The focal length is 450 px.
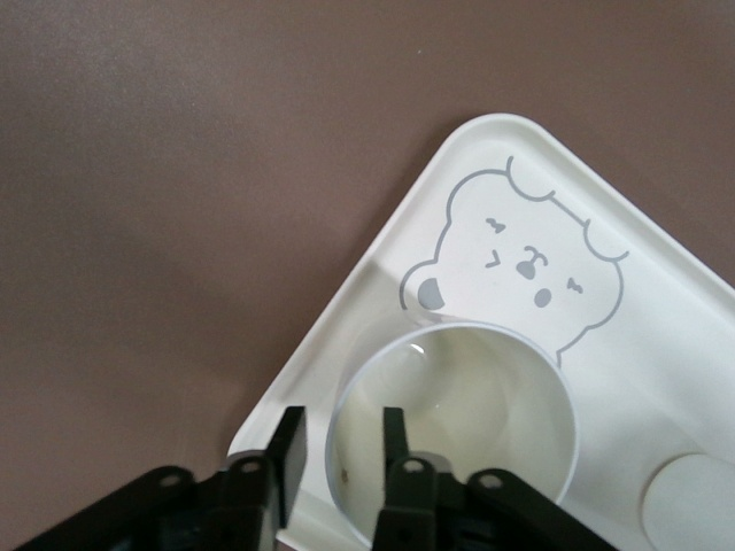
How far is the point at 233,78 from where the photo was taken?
0.635ft

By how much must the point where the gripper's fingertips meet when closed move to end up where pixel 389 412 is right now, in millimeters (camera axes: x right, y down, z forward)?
(17, -16, -10)

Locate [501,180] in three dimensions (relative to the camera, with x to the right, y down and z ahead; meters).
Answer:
(0.061, -0.047, 0.208)

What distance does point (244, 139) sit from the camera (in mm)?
196

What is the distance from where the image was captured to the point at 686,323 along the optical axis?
22.6 cm

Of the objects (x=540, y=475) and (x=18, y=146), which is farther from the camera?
(x=18, y=146)

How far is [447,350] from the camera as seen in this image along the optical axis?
20.3cm

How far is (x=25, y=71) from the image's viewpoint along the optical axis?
18.4cm

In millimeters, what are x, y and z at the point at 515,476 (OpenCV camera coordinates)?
(36, 50, 112)

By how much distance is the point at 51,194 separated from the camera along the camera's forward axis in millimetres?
189

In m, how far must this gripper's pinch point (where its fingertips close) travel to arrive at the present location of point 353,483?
0.018

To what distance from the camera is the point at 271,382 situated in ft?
0.679

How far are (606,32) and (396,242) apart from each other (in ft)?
0.471

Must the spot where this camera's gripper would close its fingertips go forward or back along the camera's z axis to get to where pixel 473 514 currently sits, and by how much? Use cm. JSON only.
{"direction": "back", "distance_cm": 5.9}

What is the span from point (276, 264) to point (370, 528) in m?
0.116

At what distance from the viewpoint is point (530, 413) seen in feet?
0.535

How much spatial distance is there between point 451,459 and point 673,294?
14.3cm

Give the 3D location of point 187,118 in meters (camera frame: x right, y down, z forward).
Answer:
(-0.080, -0.070, 0.193)

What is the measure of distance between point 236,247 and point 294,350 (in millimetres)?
54

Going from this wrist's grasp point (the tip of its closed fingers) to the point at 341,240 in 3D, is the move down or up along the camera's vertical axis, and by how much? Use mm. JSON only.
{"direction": "up", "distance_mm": 81}

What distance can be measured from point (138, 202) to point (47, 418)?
105 millimetres

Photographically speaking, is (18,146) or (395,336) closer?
(395,336)

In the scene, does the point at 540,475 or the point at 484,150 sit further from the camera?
the point at 484,150

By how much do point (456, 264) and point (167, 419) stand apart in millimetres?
151

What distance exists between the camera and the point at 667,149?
0.722 feet
